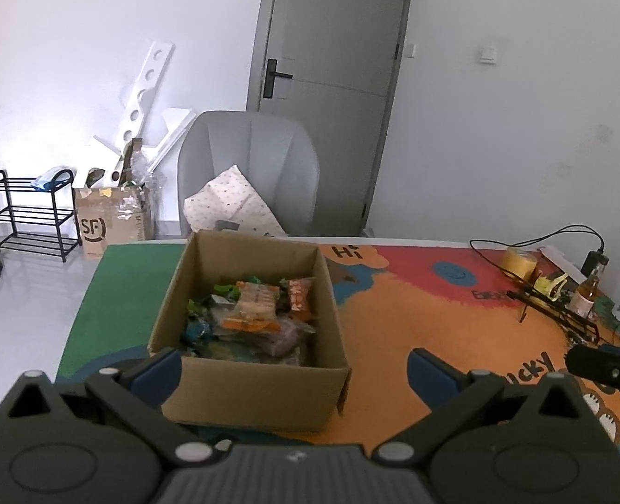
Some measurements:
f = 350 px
Comparing how far the cardboard carton at 111,221 and the open cardboard box at 253,390 are from the camera, the nearer is the open cardboard box.
Out of the grey chair at 248,168 and the colourful table mat at 392,321, closest to the camera is the colourful table mat.
Between the spot at 248,347 and the shoe rack at 28,212, the one that lies farther from the camera is the shoe rack at 28,212.
The spot at 5,357 lies at roughly 987 millimeters from the camera.
From the lens, the spot at 87,107 is about 1525 millimeters away.
